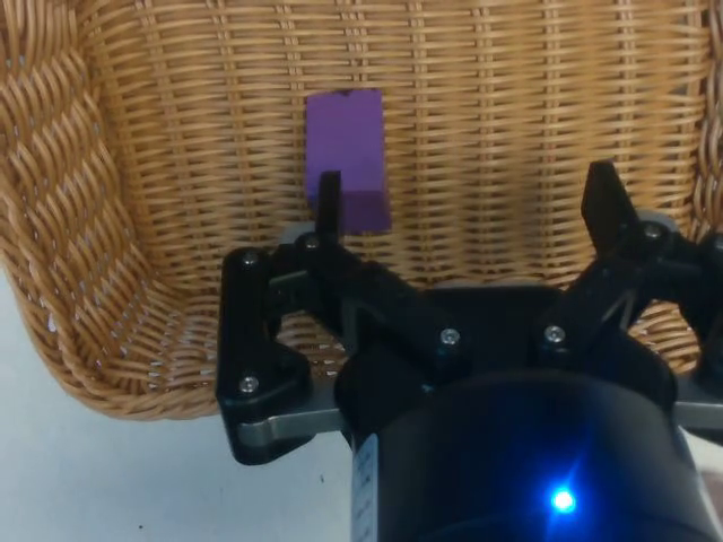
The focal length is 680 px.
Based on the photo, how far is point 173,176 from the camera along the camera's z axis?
0.294 m

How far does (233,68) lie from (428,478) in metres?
0.209

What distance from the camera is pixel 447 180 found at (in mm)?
293

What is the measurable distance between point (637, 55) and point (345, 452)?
0.793 feet

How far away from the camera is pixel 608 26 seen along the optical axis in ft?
0.870

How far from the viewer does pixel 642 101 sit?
27.9 centimetres

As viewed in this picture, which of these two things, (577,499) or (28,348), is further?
(28,348)

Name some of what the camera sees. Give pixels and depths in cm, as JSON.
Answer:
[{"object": "weave", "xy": [136, 181], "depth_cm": 29.2}]

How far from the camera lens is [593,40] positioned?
267 millimetres

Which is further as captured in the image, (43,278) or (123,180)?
(123,180)

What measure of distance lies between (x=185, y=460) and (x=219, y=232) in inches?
5.83

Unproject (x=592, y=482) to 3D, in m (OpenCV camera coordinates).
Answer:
(0.034, 0.030, 0.104)

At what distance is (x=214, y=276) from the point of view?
1.028ft

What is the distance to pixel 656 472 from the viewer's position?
0.108 m

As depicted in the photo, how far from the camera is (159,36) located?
0.876 ft

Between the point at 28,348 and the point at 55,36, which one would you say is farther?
the point at 28,348

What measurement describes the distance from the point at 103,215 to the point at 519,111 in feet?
0.572

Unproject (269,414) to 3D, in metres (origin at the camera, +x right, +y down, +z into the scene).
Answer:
(-0.020, 0.028, 0.144)
